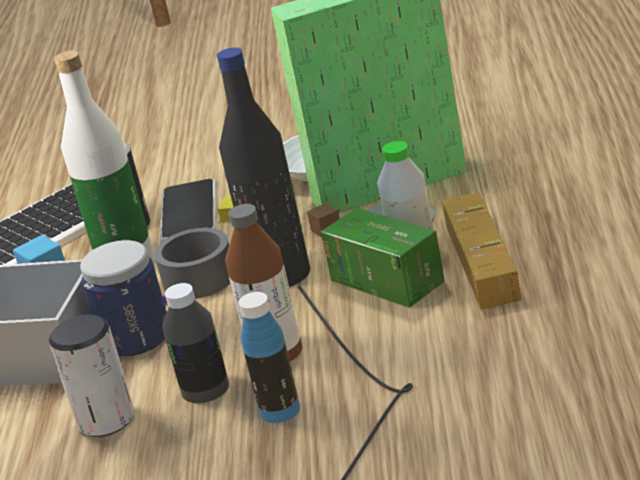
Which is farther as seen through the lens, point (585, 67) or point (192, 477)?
point (585, 67)

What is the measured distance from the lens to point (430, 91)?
194.1 centimetres

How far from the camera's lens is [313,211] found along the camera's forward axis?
6.331 feet

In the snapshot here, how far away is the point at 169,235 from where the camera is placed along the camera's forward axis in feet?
6.542

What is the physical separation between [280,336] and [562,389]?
0.977 feet

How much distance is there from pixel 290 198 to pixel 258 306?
0.291m

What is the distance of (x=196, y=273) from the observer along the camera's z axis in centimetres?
183.5

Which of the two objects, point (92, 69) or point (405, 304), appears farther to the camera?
point (92, 69)

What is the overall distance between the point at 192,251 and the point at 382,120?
0.298 metres

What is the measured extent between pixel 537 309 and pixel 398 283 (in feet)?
0.536

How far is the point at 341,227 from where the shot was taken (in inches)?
70.57

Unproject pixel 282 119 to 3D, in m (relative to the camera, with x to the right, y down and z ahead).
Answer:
(-0.057, -0.183, 2.270)

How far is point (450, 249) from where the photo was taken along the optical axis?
1.841 metres

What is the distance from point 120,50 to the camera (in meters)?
2.658

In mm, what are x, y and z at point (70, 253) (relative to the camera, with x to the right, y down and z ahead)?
(-337, 18, 2020)

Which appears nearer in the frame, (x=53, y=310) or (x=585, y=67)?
(x=53, y=310)

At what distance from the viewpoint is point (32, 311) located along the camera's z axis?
6.103ft
